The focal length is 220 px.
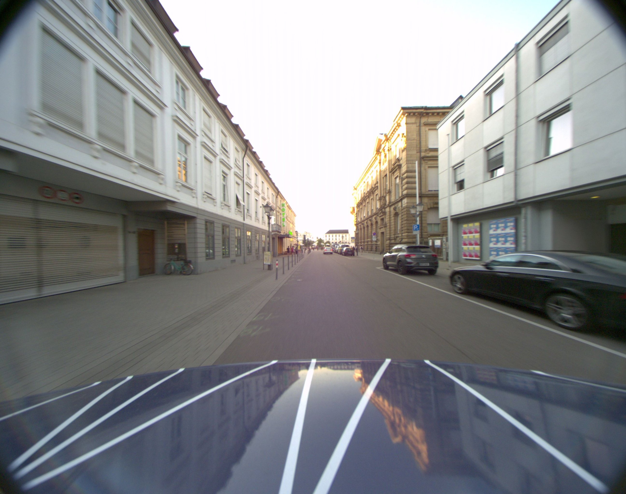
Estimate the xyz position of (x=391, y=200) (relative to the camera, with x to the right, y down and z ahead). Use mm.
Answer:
(11154, -7079, 31731)

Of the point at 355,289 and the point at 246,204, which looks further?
the point at 246,204

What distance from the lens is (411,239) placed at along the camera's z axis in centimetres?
2576

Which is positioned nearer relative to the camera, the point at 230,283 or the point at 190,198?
the point at 230,283

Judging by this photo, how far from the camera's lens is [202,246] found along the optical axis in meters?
13.0

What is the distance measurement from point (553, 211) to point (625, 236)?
2.68 metres

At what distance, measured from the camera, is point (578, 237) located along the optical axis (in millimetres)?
10360

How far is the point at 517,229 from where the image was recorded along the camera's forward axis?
1227 cm

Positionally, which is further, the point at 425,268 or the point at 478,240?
the point at 478,240

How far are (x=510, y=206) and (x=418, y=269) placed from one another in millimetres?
6620

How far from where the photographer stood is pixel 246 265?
19.8 meters

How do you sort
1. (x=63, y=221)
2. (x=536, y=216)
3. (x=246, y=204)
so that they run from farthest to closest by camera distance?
(x=246, y=204), (x=536, y=216), (x=63, y=221)

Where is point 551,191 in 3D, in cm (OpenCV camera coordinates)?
(1041, -255, 964)

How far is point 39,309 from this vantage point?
20.0 feet

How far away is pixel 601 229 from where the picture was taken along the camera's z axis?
33.9ft

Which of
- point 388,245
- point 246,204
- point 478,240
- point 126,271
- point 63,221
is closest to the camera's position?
point 63,221

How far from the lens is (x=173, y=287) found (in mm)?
9397

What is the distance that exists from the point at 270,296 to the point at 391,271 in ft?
29.5

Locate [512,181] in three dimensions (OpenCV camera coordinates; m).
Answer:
(10.47, -3.58, 11.59)

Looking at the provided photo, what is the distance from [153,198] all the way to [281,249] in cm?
3410

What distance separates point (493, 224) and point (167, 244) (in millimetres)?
19634

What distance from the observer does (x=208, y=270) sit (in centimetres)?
1362

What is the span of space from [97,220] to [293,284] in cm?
820
